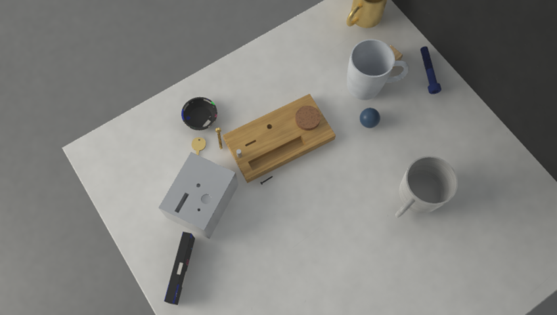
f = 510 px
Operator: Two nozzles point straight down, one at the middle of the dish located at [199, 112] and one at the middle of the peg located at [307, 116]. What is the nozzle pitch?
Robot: 211 mm.
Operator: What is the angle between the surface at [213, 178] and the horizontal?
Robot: 0 degrees.
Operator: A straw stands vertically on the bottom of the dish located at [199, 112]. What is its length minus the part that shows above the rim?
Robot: 19 mm.
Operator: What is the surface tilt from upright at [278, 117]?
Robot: 90 degrees.
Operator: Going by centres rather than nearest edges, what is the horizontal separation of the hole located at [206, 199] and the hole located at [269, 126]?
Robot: 192 mm.
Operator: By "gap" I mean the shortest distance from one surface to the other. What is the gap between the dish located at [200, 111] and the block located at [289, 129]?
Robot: 31 mm.
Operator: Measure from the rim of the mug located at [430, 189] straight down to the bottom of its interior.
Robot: 74 mm.
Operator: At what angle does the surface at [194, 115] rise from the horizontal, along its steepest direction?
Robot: 1 degree.
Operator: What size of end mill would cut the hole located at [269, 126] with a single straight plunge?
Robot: 10 mm.
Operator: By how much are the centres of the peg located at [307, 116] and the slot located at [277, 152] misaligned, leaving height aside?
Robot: 91 mm.
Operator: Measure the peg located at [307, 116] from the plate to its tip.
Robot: 11 mm.
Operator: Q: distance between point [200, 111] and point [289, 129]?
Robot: 185 mm.
